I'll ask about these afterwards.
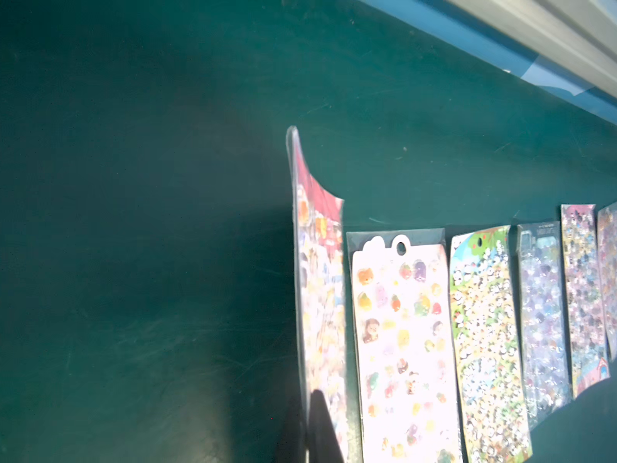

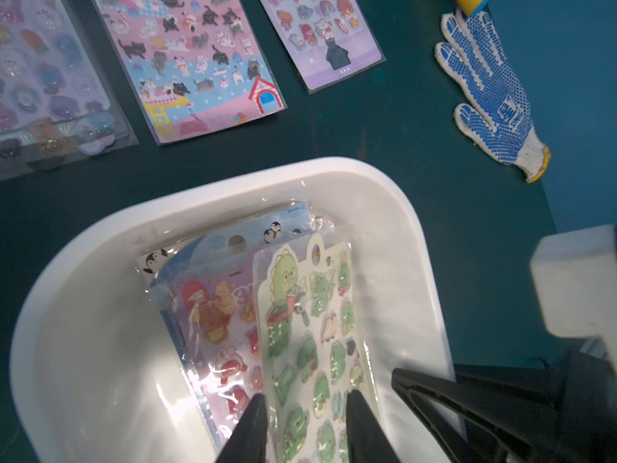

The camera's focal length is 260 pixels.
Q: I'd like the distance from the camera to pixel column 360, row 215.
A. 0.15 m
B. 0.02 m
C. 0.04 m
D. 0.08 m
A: A. 0.15 m
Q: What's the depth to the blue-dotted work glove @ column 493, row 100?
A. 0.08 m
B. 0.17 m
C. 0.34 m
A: C. 0.34 m
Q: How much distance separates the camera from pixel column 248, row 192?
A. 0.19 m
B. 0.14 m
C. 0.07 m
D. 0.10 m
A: D. 0.10 m
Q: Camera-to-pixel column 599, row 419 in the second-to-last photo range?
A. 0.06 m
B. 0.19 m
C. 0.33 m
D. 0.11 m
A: C. 0.33 m
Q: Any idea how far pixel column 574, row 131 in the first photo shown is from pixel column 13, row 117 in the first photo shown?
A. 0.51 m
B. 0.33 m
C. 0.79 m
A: A. 0.51 m
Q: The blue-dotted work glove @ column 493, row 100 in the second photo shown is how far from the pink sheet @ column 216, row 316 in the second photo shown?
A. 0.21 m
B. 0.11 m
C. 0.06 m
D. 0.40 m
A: D. 0.40 m
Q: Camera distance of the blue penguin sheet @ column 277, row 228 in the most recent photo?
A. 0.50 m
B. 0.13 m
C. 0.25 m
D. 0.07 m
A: B. 0.13 m
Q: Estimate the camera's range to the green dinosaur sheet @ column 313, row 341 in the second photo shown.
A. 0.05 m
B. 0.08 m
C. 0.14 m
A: C. 0.14 m
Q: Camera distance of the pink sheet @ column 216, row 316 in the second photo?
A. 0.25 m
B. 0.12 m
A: B. 0.12 m
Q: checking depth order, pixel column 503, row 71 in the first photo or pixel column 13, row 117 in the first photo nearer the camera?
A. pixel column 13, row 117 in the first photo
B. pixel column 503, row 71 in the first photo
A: A. pixel column 13, row 117 in the first photo
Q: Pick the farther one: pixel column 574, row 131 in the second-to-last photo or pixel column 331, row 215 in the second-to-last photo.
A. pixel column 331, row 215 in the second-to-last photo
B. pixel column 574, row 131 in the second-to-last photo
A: B. pixel column 574, row 131 in the second-to-last photo
